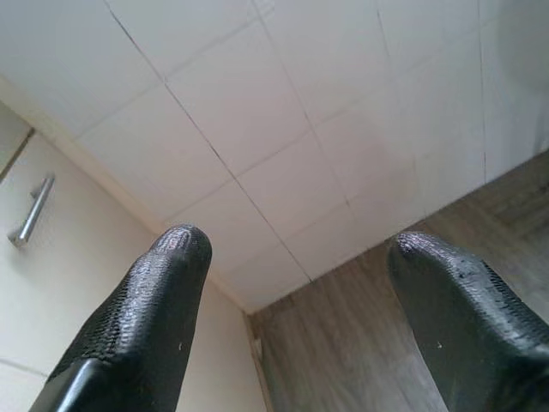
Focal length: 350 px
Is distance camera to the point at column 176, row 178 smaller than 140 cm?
Yes.
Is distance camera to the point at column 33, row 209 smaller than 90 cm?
Yes.
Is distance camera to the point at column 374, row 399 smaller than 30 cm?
No.
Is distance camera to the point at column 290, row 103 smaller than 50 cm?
No.
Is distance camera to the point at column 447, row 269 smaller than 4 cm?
No.
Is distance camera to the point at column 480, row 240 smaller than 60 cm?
No.
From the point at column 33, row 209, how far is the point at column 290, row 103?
About 46.7 cm.
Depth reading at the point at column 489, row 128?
About 87.6 cm.
